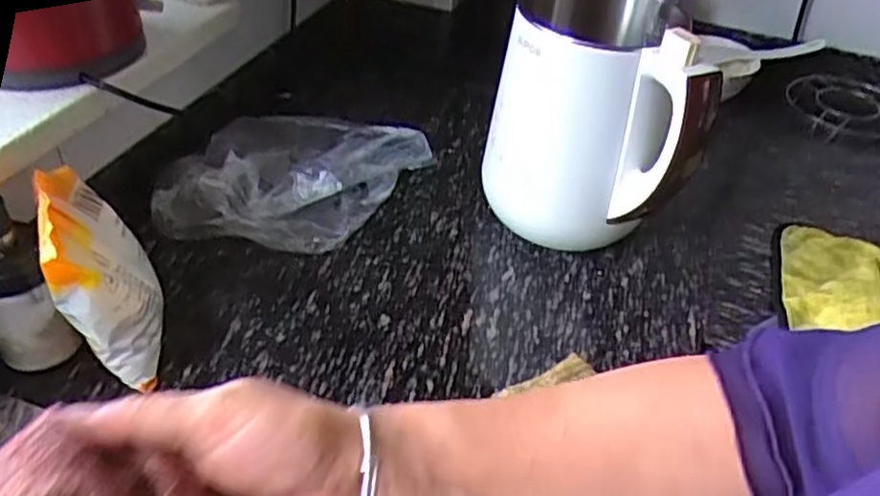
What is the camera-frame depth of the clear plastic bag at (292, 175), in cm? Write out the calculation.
Opposite edges: (151, 218), (433, 154)
Physical size across the line of sight ≈ 30.1 cm
Apparent size = sqrt((433 - 151)^2 + (218 - 154)^2) = 289 px
Focal length ≈ 720 px
Distance from the camera = focal length * physical size / apparent size = 720 * 30.1 / 289 = 75.0 cm
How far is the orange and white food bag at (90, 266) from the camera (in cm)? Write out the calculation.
Opposite edges: (41, 170), (153, 390)
Physical size across the line of sight ≈ 19.6 cm
Apparent size = sqrt((153 - 41)^2 + (390 - 170)^2) = 247 px
Distance from the camera = focal length * physical size / apparent size = 720 * 19.6 / 247 = 57.1 cm
